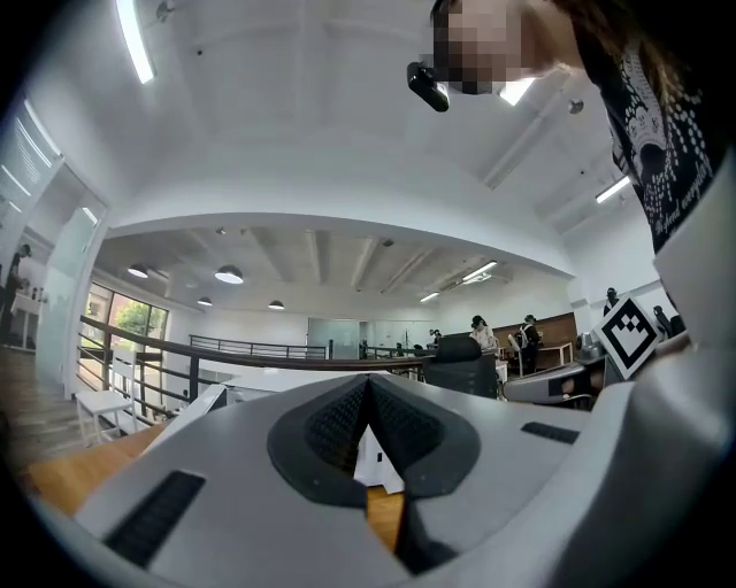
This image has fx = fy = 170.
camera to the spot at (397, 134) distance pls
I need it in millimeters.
1838 mm
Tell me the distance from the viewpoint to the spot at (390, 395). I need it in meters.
0.086 m
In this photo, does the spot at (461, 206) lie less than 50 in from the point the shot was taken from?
no
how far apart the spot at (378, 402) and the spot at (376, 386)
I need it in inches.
0.4 in
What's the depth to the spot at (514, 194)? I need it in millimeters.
2293 mm
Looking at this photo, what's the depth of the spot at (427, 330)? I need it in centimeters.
527.5 cm
